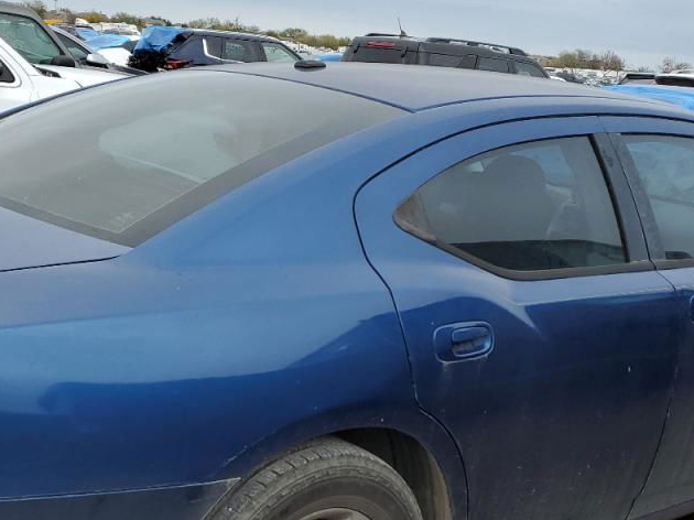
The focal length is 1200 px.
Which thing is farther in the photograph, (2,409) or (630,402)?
(630,402)

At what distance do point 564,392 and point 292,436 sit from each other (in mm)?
888

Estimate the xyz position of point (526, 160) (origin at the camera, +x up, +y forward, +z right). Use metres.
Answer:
(0.26, 3.20, 0.47)

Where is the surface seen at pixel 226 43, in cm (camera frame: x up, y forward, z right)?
(393, 2207, -221)

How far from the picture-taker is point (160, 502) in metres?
2.27

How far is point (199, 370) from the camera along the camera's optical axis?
2302 mm

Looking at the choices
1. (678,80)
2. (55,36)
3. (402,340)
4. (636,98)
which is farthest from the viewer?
(678,80)

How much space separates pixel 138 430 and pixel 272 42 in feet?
68.9

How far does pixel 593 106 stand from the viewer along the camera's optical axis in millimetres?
3478

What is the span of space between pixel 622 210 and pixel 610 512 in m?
0.85

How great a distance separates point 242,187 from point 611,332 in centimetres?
111

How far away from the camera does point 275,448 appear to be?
2429mm

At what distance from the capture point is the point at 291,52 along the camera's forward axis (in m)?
23.6

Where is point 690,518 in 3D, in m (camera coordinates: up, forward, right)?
(-0.97, 4.52, 1.28)

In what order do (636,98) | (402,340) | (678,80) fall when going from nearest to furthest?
1. (402,340)
2. (636,98)
3. (678,80)

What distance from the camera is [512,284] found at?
9.78 feet

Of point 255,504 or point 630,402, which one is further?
point 630,402

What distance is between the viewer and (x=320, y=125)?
9.75ft

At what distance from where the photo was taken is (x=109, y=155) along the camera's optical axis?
3037mm

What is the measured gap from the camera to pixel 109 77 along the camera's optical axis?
8.68m

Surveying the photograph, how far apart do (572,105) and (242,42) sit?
63.1 feet

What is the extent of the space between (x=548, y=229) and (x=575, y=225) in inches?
4.9

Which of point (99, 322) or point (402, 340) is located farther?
point (402, 340)
